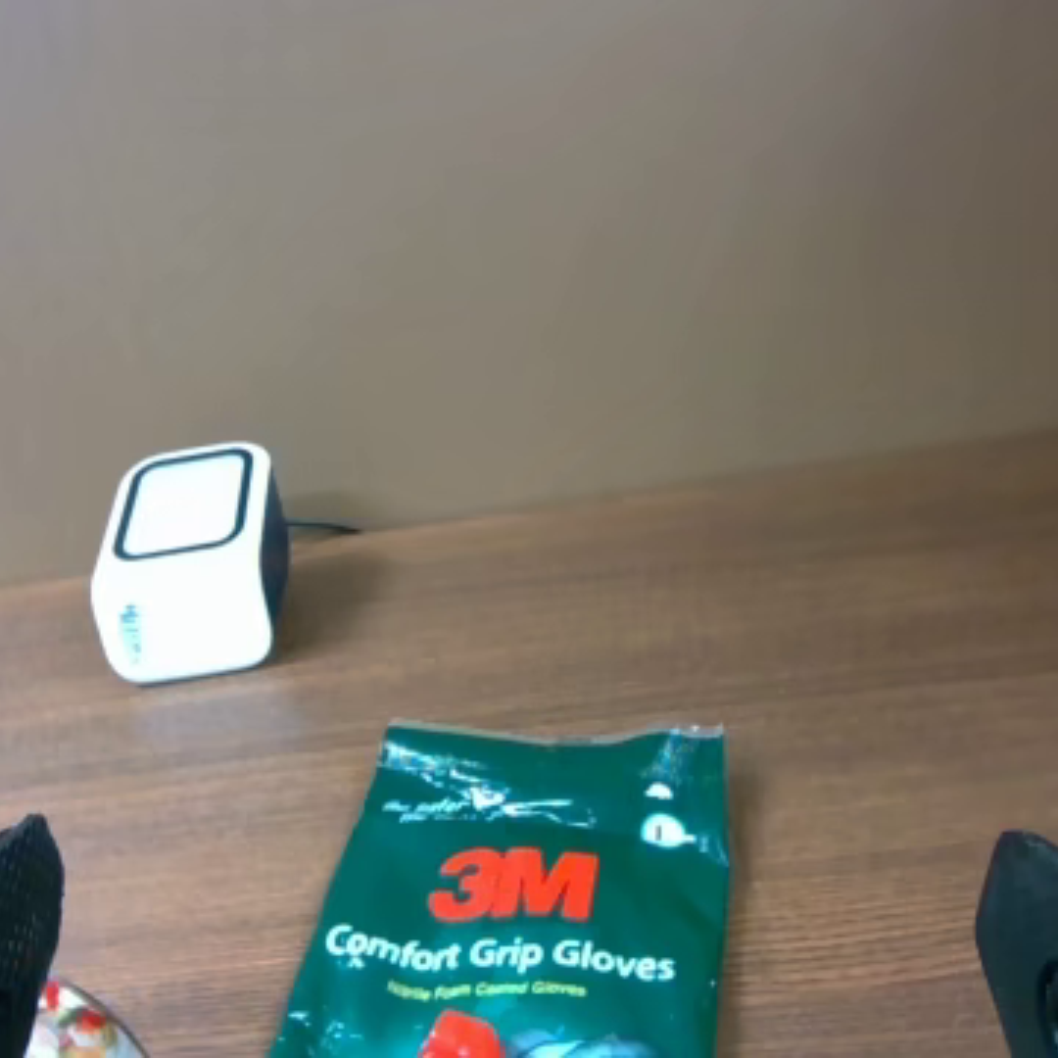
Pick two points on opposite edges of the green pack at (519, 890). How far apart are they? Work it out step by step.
Physical span ≈ 13.5 cm
Edges: (330, 890), (727, 890)
Apparent span = 727 - 330 = 397 px
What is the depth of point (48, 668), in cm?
53.6
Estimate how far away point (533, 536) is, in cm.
59.6
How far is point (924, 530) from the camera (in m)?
0.531
